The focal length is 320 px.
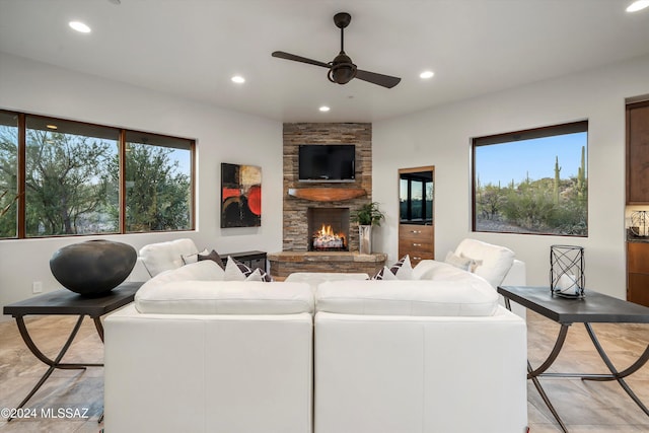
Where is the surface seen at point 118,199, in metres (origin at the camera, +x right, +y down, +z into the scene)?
(-2.72, -0.23, 4.28)

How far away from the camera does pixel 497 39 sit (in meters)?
3.04

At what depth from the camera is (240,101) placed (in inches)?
190

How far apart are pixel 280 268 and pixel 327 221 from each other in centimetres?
129

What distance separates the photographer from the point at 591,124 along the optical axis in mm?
3709

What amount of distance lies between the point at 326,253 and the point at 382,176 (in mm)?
1680

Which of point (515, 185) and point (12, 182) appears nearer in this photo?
point (12, 182)

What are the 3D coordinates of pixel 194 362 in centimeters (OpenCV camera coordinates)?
(-57, 64, 142)

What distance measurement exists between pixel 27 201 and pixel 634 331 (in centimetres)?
646

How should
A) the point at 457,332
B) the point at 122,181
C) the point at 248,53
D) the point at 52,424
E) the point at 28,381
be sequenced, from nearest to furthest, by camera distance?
the point at 457,332
the point at 52,424
the point at 28,381
the point at 248,53
the point at 122,181

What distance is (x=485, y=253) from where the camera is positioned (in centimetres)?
281

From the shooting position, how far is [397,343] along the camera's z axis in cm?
142

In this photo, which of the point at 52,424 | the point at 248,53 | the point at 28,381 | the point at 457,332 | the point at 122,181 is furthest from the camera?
the point at 122,181

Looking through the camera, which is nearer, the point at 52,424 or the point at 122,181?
the point at 52,424

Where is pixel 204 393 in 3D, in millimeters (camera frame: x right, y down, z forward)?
(-526, 778, 1421)

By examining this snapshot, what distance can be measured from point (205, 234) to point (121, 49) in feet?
8.59

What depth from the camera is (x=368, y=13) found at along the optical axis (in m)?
2.66

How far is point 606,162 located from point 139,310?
15.2 feet

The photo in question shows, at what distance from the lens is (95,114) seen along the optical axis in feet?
12.8

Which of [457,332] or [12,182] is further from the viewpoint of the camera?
[12,182]

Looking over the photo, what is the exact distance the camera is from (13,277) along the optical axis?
3393 mm

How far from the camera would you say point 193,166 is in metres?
4.97

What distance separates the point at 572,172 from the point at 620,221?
783 millimetres
